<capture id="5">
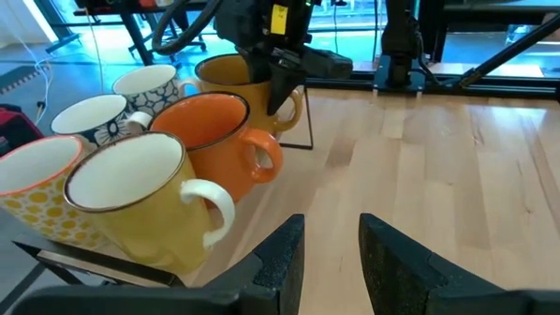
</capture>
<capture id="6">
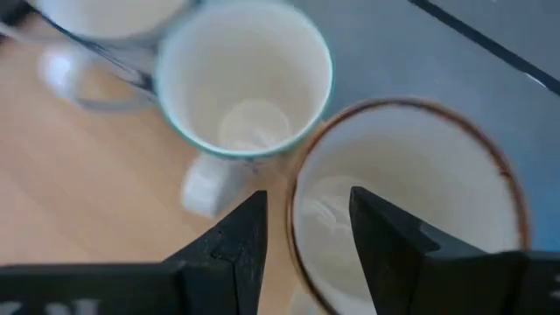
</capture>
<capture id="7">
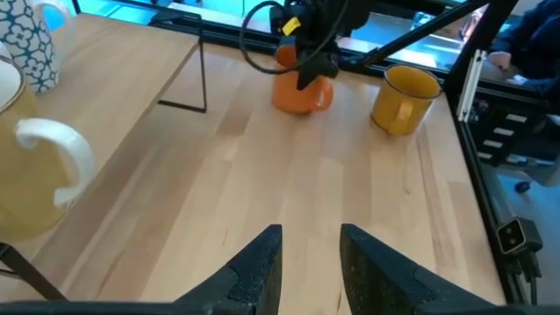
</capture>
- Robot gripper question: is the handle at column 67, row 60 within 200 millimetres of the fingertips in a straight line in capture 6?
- Yes.
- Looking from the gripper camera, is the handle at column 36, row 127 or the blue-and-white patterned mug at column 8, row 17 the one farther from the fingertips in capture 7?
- The blue-and-white patterned mug.
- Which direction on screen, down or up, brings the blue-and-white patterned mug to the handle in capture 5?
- Down.
